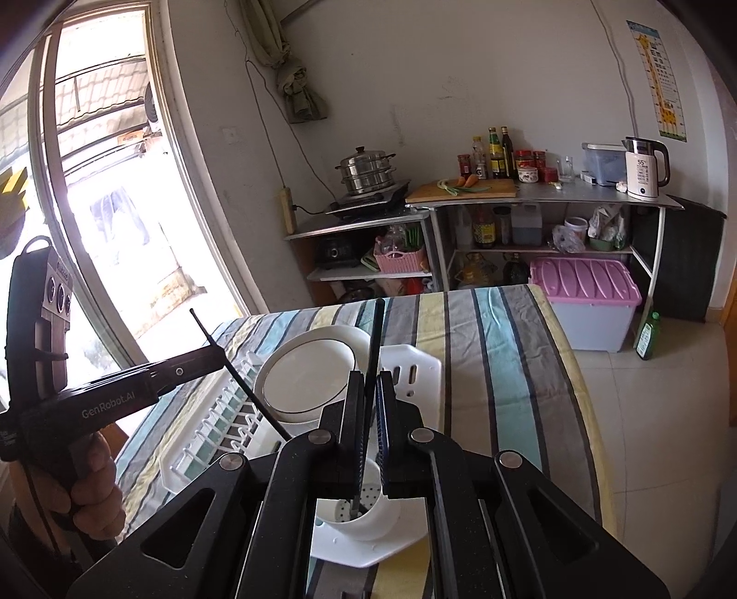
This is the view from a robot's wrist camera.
Question: Depth estimate for the spot at pixel (262, 361), please.
Answer: 46.8 cm

Question: Depth estimate for the spot at pixel (232, 417), please.
Answer: 37.2 cm

Question: Depth estimate for the spot at pixel (207, 206), please.
Answer: 105.4 cm

Question: Depth estimate for the spot at pixel (451, 265), please.
Answer: 129.0 cm

Question: Depth estimate for the spot at pixel (147, 443), please.
Answer: 36.4 cm

Question: Depth estimate for the spot at pixel (447, 95), please.
Answer: 106.5 cm

